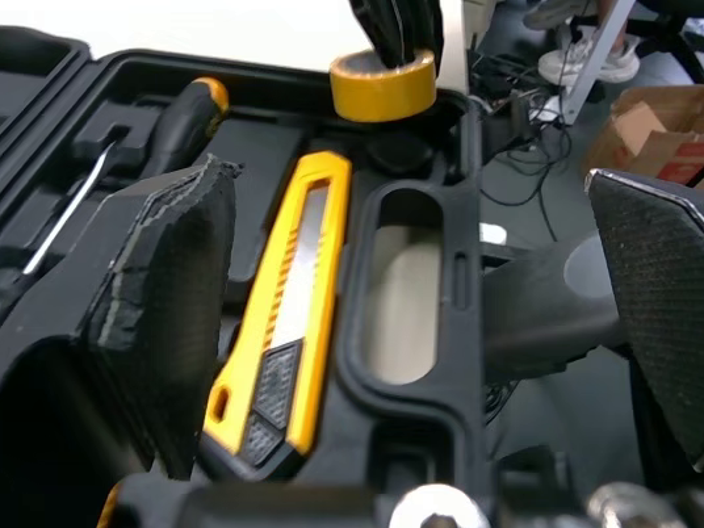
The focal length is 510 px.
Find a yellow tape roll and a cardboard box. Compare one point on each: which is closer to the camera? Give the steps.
Yellow tape roll: at (371, 92), depth ≈ 21.6 cm
Cardboard box: at (665, 149), depth ≈ 100.5 cm
Compare the depths: 21.6 < 100.5
Closer: yellow tape roll
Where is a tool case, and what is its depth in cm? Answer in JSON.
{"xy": [388, 438], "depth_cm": 16.5}
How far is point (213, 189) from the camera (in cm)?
8.3
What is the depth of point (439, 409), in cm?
15.9
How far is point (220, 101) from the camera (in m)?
0.24
